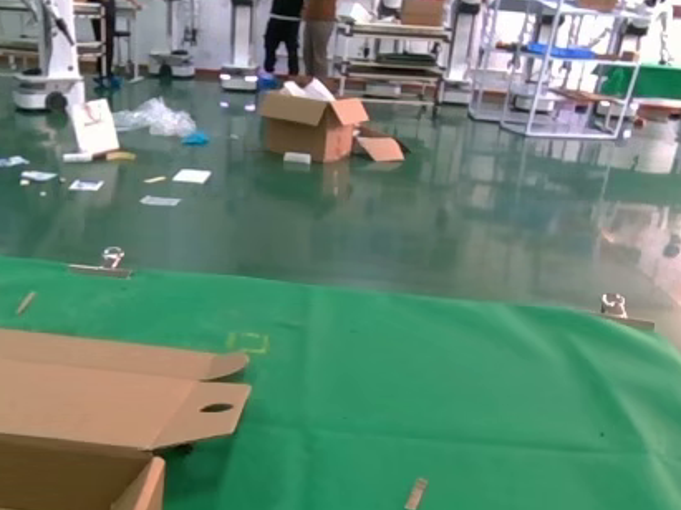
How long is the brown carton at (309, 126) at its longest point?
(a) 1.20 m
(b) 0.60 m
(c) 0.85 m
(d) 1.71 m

b

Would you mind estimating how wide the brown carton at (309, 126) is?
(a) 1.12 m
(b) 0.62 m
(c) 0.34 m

c

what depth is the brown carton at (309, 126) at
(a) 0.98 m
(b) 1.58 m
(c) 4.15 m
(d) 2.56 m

c

